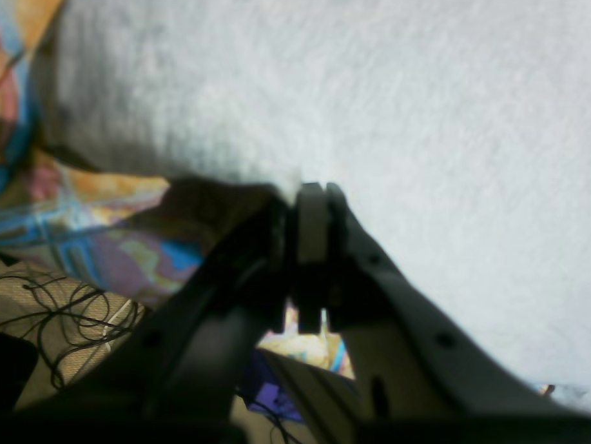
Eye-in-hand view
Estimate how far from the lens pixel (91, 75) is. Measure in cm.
~11.7 centimeters
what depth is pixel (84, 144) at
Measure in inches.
~4.8 inches
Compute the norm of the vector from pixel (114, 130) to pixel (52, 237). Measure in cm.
~4.4 centimeters
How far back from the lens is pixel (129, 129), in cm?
~12.2 centimeters
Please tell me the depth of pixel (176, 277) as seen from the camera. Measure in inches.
~5.7 inches
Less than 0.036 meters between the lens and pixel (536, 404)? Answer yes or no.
no
